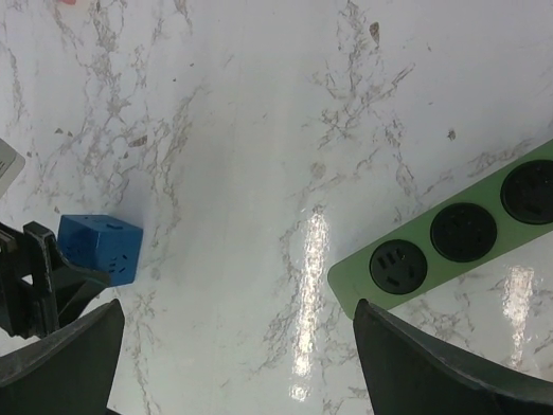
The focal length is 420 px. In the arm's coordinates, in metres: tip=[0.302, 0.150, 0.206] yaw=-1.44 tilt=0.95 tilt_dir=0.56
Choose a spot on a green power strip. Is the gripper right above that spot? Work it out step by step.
Green power strip: pixel (352, 281)
Going straight down, the gripper lands at: (356, 276)
Error right in the picture ≈ -0.003 m
Error up in the picture ≈ -0.004 m
Picture right, in the arm's axes = (cos(yaw), sin(yaw)) = (cos(-1.44), sin(-1.44)) = (0.130, -0.991)
Picture up, in the arm's axes = (-sin(yaw), cos(yaw)) = (0.991, 0.130)
Move = error right · picture right + error up · picture up = -0.003 · (0.130, -0.991) + (-0.004) · (0.991, 0.130) = (-0.004, 0.002) m
Goal = tip + move = (0.302, 0.150) + (-0.004, 0.002) = (0.298, 0.152) m
Distance to move = √((-0.004)² + 0.002²) = 0.004 m
Lined up (within 0.02 m)? 0.004 < 0.02, so yes
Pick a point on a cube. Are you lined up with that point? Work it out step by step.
Cube: pixel (97, 242)
Going straight down, the gripper lands at: (356, 276)
Error right in the picture ≈ -0.233 m
Error up in the picture ≈ 0.026 m
Picture right, in the arm's axes = (cos(yaw), sin(yaw)) = (cos(-1.44), sin(-1.44)) = (0.130, -0.991)
Picture up, in the arm's axes = (-sin(yaw), cos(yaw)) = (0.991, 0.130)
Move = error right · picture right + error up · picture up = -0.233 · (0.130, -0.991) + 0.026 · (0.991, 0.130) = (-0.005, 0.234) m
Goal = tip + move = (0.302, 0.150) + (-0.005, 0.234) = (0.297, 0.384) m
Distance to move = √((-0.005)² + 0.234²) = 0.234 m
Lined up (within 0.02 m)? 0.234 ≥ 0.02, so no
